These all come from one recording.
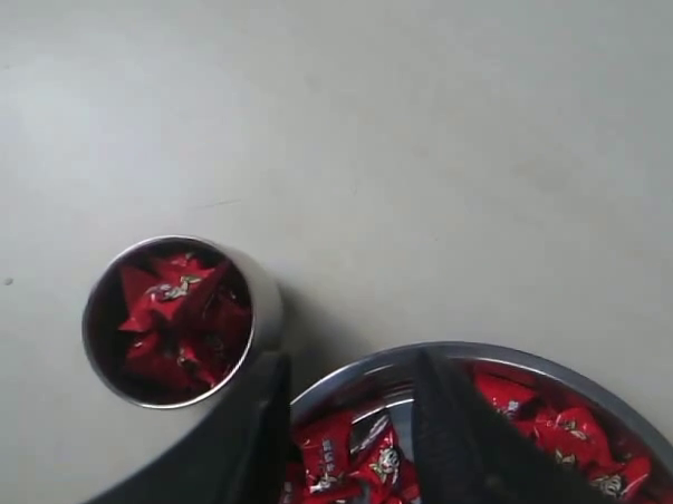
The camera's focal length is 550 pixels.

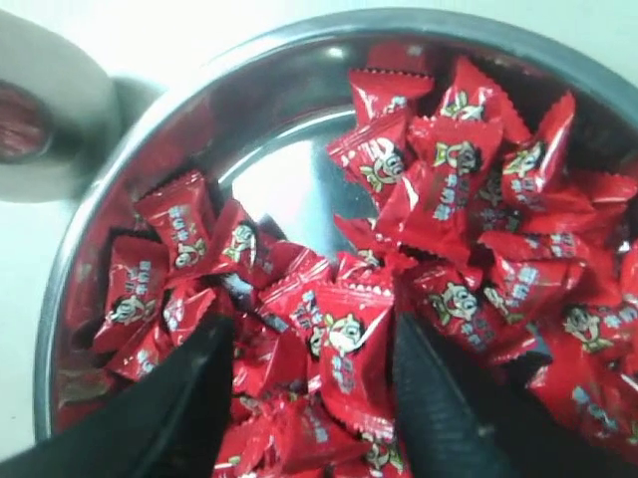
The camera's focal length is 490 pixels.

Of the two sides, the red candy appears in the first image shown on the right.
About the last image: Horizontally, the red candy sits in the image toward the left.
